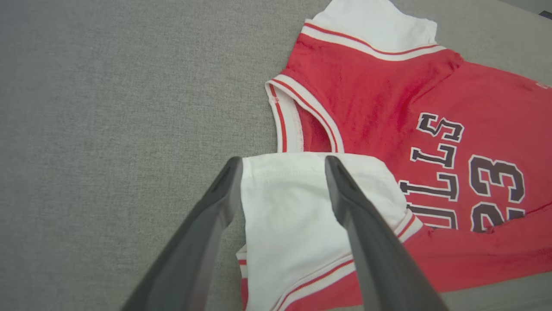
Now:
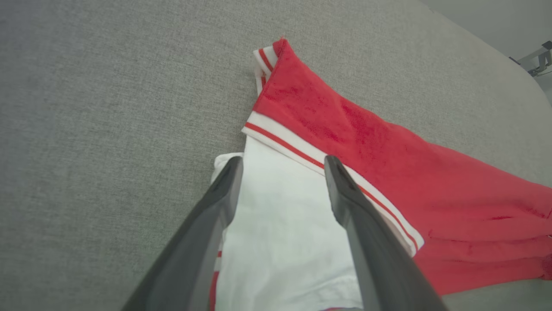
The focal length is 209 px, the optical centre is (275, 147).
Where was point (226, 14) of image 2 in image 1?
[232, 50]
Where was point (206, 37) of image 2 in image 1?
[217, 76]
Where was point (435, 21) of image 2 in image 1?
out of view
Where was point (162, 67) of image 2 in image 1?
[185, 112]
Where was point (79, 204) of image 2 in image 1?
[141, 237]
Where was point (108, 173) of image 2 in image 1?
[158, 209]
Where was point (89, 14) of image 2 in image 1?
[120, 76]
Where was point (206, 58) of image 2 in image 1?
[220, 96]
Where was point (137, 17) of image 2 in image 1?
[158, 70]
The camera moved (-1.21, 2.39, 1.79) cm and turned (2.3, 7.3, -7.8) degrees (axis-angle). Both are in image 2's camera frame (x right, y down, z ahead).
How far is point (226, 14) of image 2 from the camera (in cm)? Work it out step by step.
In image 1: (232, 50)
Lens distortion: small
Without the rotation = (232, 50) rotated by (-2.3, -7.3, 7.8) degrees = (218, 50)
Disparity in y = 50 - 14 = 36 px
Pixels from centre = 50 - 147 = -97 px
Depth = (focal length × move down - pixels from centre × move ahead) / disparity = (209 × 2.39 - (-97) × 1.79) / 36 = (499.51 - (-173.63)) / 36 = 673.14 / 36 = 18.7 cm
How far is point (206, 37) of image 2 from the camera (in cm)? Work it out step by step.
In image 1: (217, 76)
Lens distortion: small
Without the rotation = (217, 76) rotated by (-2.3, -7.3, 7.8) degrees = (198, 73)
Disparity in y = 73 - 37 = 36 px
Pixels from centre = 73 - 147 = -74 px
Depth = (focal length × move down - pixels from centre × move ahead) / disparity = (209 × 2.39 - (-74) × 1.79) / 36 = (499.51 - (-132.46)) / 36 = 631.97 / 36 = 17.6 cm
